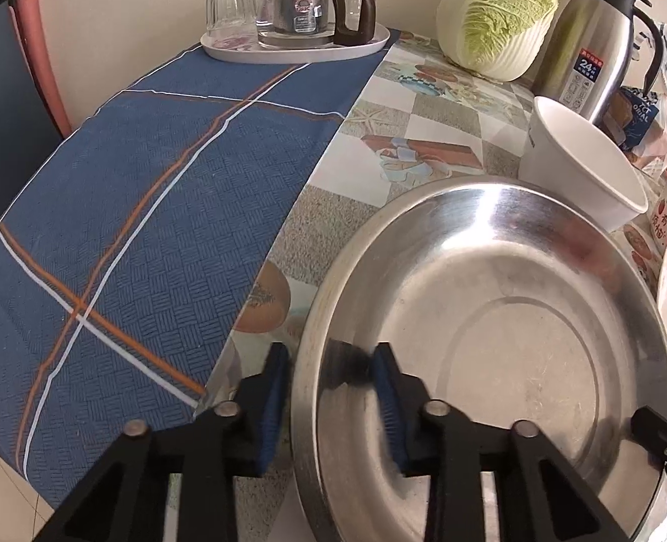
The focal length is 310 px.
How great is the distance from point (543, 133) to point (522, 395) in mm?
157

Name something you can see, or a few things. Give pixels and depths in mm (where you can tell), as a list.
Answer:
- blue checked cloth [119, 239]: 155 mm
- cabbage [499, 9]
- crowded table [448, 124]: 236 mm
- pink upright strip [42, 59]
- steel plate [493, 329]: 141 mm

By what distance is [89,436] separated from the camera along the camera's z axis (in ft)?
0.317

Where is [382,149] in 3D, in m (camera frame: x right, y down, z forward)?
(0.035, -0.087, 0.206)

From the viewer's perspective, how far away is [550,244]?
6.37 inches

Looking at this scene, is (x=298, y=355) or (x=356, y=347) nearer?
(x=298, y=355)

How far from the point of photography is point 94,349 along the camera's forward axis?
0.394 feet

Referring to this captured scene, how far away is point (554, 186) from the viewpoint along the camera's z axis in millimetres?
156

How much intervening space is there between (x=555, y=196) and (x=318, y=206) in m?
0.151

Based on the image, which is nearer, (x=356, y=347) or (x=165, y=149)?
(x=356, y=347)

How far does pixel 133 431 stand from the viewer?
2.38 inches

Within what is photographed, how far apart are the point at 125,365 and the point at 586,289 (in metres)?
0.281

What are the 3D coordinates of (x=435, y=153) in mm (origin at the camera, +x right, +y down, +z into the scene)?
(77, -89, 211)

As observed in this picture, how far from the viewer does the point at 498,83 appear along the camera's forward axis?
0.324 meters

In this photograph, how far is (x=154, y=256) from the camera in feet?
0.496

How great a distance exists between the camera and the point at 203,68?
28.4 cm

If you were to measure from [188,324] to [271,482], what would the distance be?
8.1 cm

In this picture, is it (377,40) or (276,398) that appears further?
(377,40)
